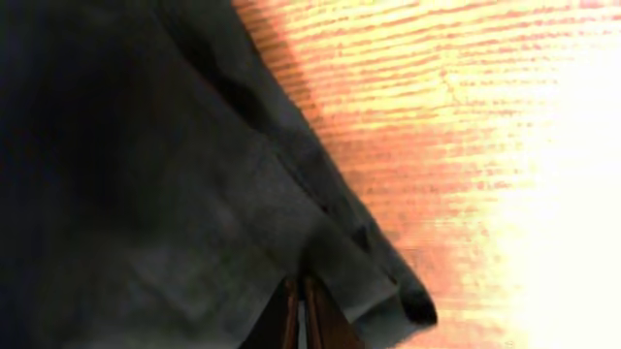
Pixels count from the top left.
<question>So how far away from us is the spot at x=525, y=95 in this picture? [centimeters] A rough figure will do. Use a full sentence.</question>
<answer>Looking through the camera, the spot at x=525, y=95 is about 9 centimeters away.</answer>
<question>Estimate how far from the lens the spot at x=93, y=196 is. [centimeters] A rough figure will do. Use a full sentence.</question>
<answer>Relative to the camera, the spot at x=93, y=196 sits at a depth of 13 centimeters.</answer>
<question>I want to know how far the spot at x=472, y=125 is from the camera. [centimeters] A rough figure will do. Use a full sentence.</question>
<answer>The camera's distance to the spot at x=472, y=125 comes out to 10 centimeters.</answer>
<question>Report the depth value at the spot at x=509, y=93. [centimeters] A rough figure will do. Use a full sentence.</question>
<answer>Along the camera's viewing axis, the spot at x=509, y=93 is 9 centimeters out.</answer>
